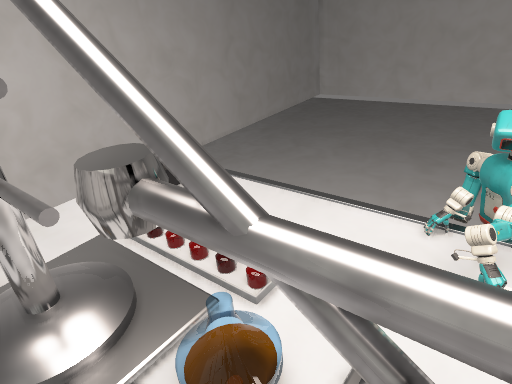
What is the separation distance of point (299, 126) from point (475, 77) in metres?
3.046

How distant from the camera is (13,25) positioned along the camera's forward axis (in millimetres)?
3220

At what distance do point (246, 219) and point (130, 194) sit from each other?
0.146 metres

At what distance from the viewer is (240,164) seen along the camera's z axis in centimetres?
451.2

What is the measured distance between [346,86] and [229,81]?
2.939 m

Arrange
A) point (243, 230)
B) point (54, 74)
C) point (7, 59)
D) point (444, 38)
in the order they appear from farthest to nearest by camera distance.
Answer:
point (444, 38) → point (54, 74) → point (7, 59) → point (243, 230)

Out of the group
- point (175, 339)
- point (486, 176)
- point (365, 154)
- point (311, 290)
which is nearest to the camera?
point (311, 290)

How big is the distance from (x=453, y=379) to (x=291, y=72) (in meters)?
6.500

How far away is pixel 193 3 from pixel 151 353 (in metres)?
4.783

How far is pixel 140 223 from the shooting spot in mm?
366

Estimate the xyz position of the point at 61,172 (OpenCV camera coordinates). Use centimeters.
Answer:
(-213.0, -21.4, 382.9)

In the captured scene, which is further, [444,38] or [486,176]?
[444,38]

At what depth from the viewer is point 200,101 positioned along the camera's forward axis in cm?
513.6

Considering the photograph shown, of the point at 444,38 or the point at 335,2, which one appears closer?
the point at 444,38

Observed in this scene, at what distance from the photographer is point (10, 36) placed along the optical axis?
126.79 inches

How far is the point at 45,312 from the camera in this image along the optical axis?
1.033m

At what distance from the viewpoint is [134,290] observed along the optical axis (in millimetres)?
1176

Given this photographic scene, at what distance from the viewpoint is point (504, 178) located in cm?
124.9

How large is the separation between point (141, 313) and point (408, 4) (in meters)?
6.740

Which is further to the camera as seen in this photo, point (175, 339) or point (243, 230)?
point (175, 339)

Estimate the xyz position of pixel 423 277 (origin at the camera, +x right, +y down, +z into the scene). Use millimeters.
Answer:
(91, 47, 191)

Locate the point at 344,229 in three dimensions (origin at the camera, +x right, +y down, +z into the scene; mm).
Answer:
(373, 158, 1472)

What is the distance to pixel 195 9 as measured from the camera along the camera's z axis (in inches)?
186.04
